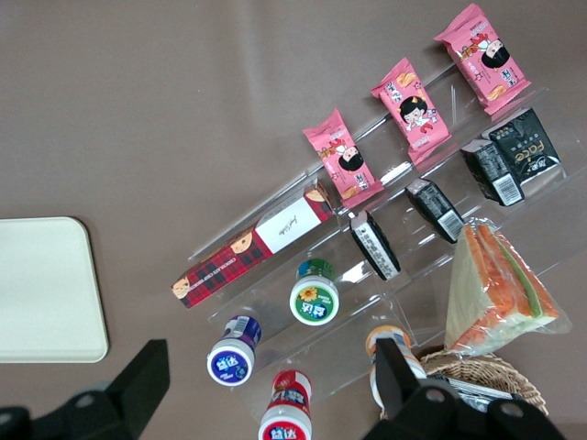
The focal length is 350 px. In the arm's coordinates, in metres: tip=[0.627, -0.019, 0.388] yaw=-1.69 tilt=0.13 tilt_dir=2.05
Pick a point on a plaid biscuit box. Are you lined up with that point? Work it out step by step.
Plaid biscuit box: at (251, 246)
Spot straight below the gripper: (315, 217)
Error right in the image: about -0.080 m
Error up in the image: about -0.037 m
Image right, in the arm's axes = (cos(yaw), sin(yaw)) = (cos(-1.69), sin(-1.69)) = (-0.119, -0.993)
Image up, in the arm's axes = (-sin(yaw), cos(yaw)) = (0.993, -0.119)
Move = error right * image right + error up * image up = -0.080 * (-0.119, -0.993) + (-0.037) * (0.993, -0.119) = (-0.027, 0.084) m
Goal = tip + move = (0.627, -0.019) + (-0.027, 0.084) = (0.600, 0.065) m
Length of the move = sqrt((-0.027)^2 + 0.084^2) = 0.088 m
Lined up (within 0.02 m)? 0.088 >= 0.02, so no
